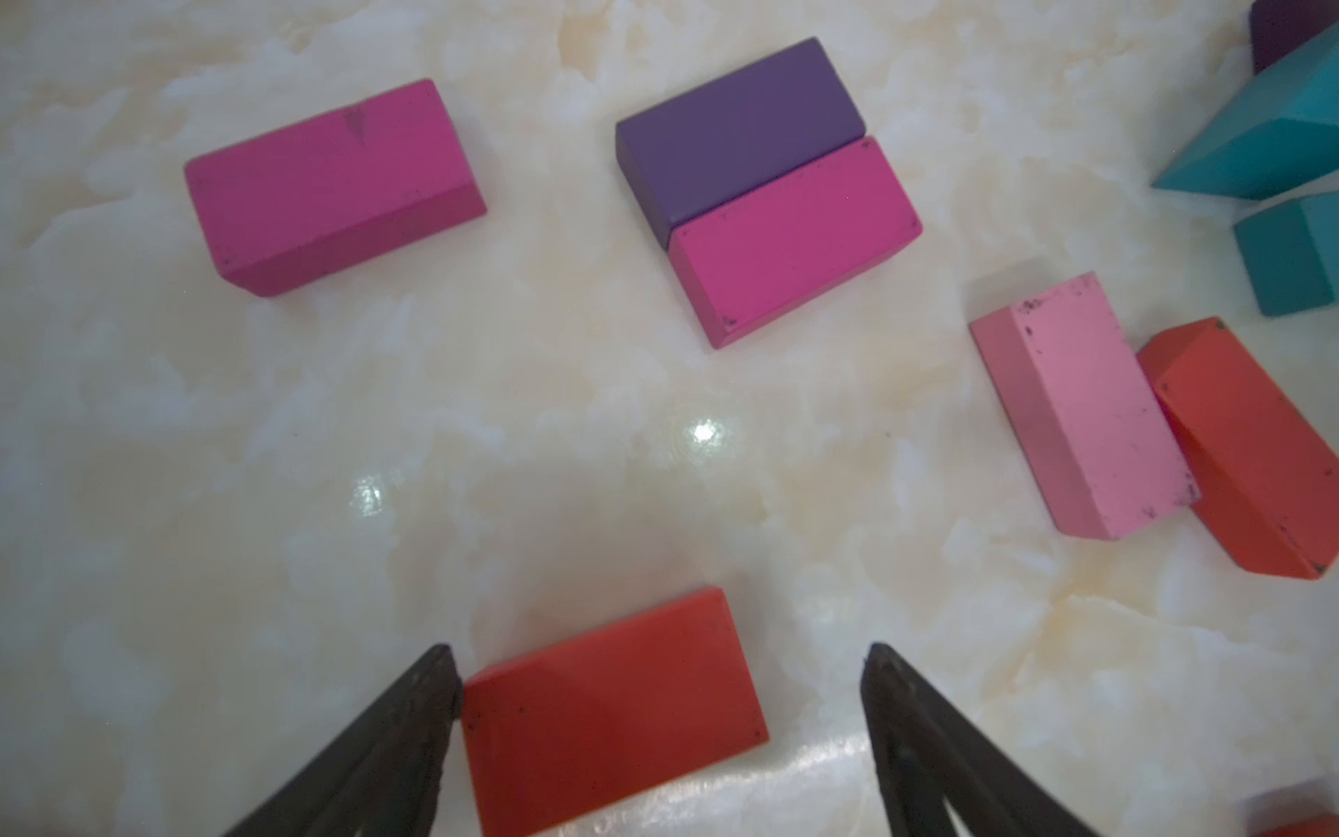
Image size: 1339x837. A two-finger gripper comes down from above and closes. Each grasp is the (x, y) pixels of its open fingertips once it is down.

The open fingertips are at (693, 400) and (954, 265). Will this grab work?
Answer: No

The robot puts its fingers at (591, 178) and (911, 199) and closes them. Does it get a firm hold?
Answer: Yes

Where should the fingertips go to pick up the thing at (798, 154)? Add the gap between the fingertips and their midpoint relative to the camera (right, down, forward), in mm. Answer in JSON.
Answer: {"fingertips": [[628, 271], [883, 142]], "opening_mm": 83, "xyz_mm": [27, -52, 129]}

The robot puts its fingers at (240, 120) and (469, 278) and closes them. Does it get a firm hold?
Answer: Yes

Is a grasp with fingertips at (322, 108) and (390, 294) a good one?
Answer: Yes

